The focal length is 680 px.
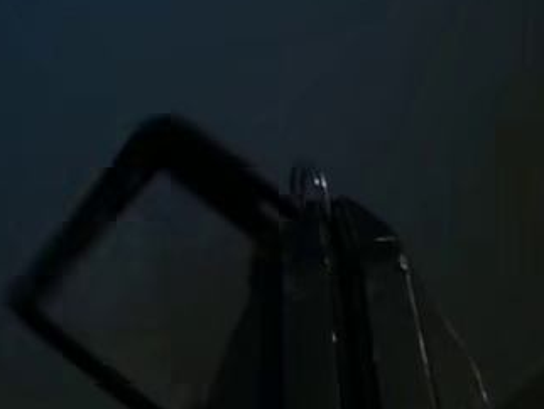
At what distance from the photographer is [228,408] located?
75 mm

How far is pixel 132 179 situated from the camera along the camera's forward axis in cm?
12.8

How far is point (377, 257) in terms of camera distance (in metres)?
0.087

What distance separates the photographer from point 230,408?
7.5 cm

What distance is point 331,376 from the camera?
0.242ft

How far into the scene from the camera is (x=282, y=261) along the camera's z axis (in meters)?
0.089

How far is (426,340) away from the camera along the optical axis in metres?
0.078

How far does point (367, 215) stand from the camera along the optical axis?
99 millimetres

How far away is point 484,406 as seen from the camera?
0.074 meters
